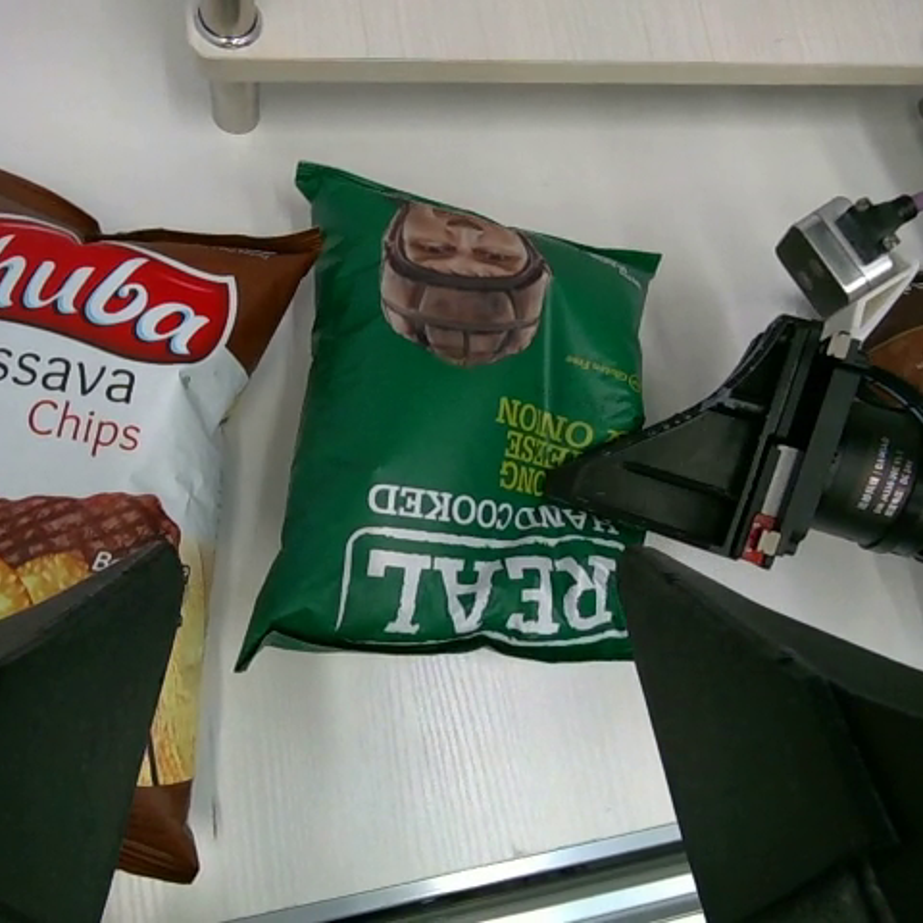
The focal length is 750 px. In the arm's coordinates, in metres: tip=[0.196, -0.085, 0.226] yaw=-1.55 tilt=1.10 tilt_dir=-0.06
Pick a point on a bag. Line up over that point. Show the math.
Bag: pixel (477, 356)
Going straight down, the gripper lands at: (341, 603)
Gap right in the picture ~ 0.056 m
Gap up in the picture ~ 0.109 m
Picture right, in the arm's axes = (cos(yaw), sin(yaw)) = (cos(-1.55), sin(-1.55)) = (0.021, -1.000)
Picture up, in the arm's axes = (-sin(yaw), cos(yaw)) = (1.000, 0.021)
Move = gap right * picture right + gap up * picture up = 0.056 * (0.021, -1.000) + 0.109 * (1.000, 0.021) = (0.110, -0.054) m
Target = tip + move = (0.196, -0.085) + (0.110, -0.054) = (0.306, -0.139) m
Distance to move = sqrt(0.110**2 + (-0.054)**2) = 0.123 m
Lined up already (within 0.02 m)? 0.123 >= 0.02, so no
